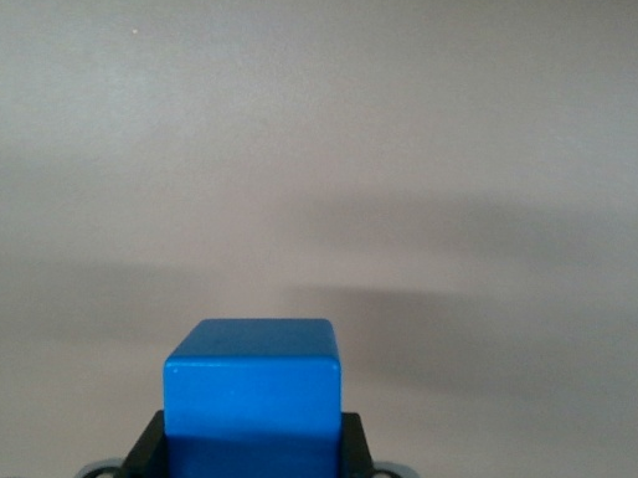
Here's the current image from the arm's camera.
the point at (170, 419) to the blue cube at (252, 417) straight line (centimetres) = 2.4
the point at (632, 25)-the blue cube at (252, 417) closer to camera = blue cube at (252, 417)
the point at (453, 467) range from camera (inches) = 12.6
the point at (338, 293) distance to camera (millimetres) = 299
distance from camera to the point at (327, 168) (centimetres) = 28.5
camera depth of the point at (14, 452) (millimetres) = 324
